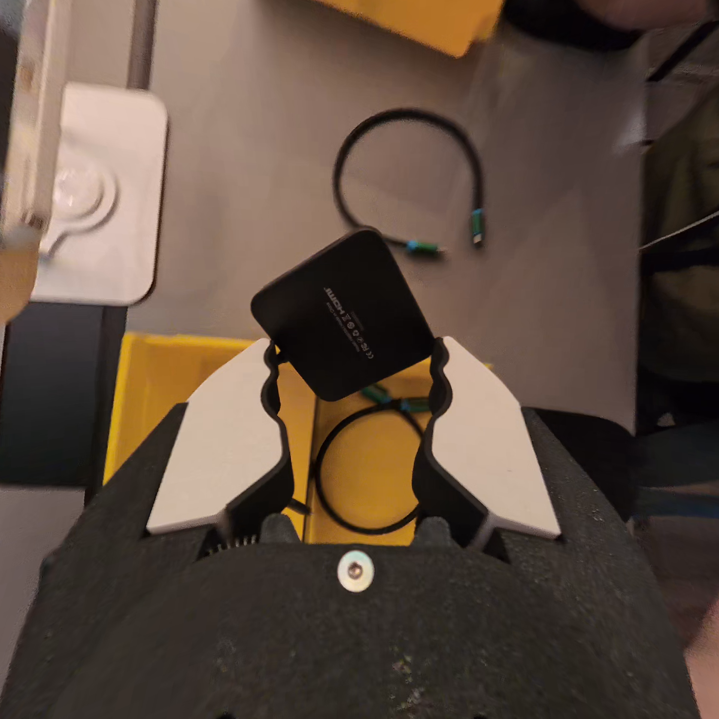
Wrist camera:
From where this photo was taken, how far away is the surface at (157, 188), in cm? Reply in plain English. In this image, the depth of the surface at (157, 188) is roughly 32.2 centimeters.
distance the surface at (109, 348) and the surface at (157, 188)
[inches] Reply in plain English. Taking depth into account, the surface at (109, 348) and the surface at (157, 188) are 7.0 inches apart.
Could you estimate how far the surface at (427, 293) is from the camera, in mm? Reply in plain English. The surface at (427, 293) sits 344 millimeters from the camera.
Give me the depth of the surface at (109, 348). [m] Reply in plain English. In camera coordinates, the surface at (109, 348) has a depth of 0.317 meters.
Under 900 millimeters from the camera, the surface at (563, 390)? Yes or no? Yes
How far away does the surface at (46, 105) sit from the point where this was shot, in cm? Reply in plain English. Seen from the camera, the surface at (46, 105) lies at a depth of 18.6 centimeters.
